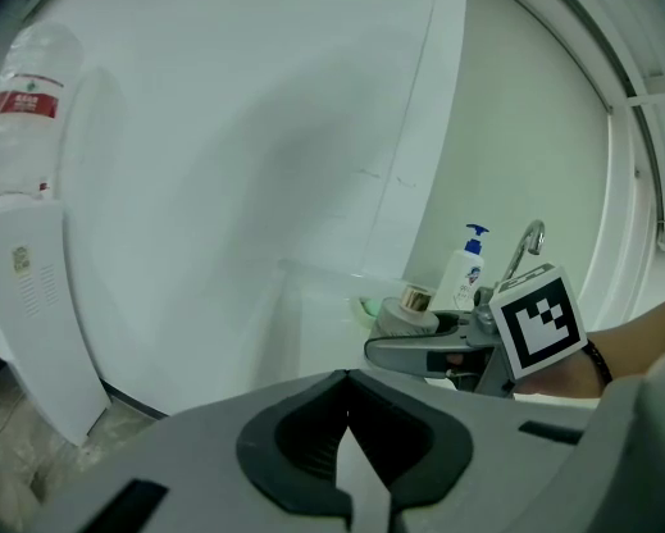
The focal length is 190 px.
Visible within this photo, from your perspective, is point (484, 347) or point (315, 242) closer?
point (484, 347)

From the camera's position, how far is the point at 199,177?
334 mm

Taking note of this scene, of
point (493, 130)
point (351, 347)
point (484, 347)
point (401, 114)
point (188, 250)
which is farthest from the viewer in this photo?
point (493, 130)

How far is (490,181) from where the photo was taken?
1.662 ft

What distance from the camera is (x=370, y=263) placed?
39.0 cm

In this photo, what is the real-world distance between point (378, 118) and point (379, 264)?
11.54 inches

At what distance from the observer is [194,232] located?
360 mm

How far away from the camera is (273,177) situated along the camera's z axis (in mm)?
343

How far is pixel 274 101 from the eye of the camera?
0.306 m

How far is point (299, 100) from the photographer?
30.8 cm

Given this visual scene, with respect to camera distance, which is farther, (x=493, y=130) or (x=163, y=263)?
(x=493, y=130)

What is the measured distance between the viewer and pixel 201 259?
1.226 feet

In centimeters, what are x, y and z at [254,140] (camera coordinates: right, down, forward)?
(-15.0, -24.1, 32.4)

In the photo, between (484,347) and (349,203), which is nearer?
(484,347)

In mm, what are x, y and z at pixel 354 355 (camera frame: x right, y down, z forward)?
(26, 108, 219)

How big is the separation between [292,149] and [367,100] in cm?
17.5

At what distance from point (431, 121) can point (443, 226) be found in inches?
12.20

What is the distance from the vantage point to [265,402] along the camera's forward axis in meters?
0.066

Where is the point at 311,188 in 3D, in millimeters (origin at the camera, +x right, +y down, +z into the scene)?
(-39, -146, 351)

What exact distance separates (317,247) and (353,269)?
0.278ft

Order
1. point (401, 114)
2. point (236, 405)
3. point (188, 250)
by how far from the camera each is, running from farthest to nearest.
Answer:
point (188, 250), point (401, 114), point (236, 405)

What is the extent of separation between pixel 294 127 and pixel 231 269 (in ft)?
1.004

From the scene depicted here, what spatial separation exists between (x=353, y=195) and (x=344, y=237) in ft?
0.272
